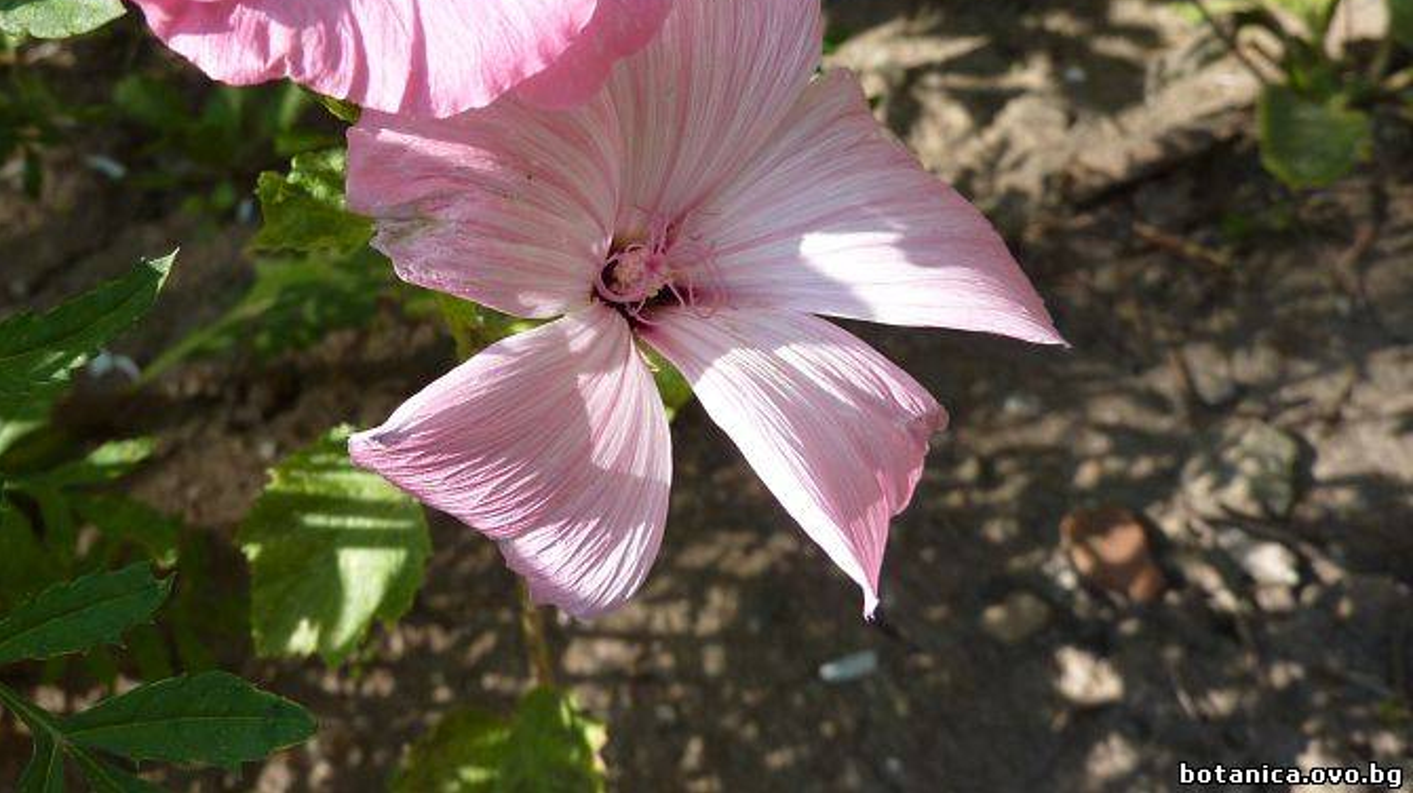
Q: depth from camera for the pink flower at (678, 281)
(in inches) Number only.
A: 10
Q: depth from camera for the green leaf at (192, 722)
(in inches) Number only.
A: 9
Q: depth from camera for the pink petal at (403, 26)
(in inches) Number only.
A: 8
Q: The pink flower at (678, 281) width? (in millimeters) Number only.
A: 73
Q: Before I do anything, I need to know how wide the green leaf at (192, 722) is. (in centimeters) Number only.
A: 1
